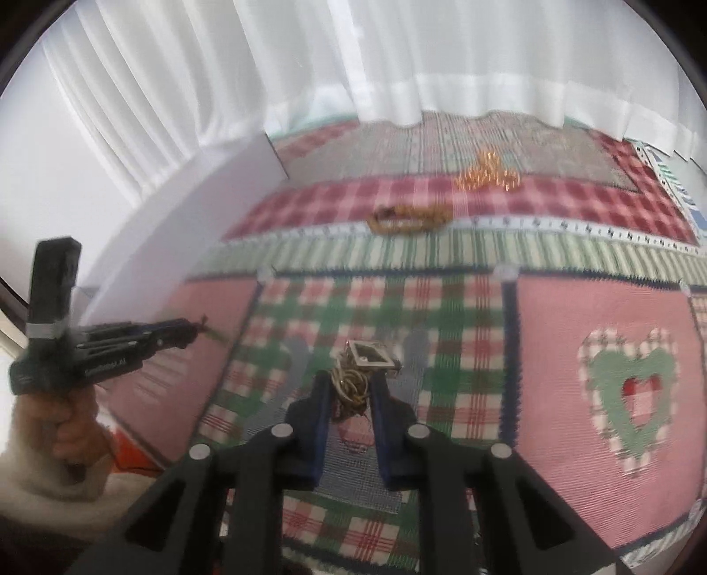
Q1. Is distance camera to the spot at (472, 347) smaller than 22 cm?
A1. Yes

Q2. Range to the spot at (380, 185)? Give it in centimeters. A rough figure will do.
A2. Approx. 32 cm

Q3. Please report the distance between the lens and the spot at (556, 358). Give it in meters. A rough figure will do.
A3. Approx. 0.15 m

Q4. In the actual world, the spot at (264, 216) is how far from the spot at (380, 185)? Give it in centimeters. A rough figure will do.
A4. Approx. 18 cm

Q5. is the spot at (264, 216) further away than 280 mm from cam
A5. Yes

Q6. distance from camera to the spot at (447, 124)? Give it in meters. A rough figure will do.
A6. Approx. 0.38 m

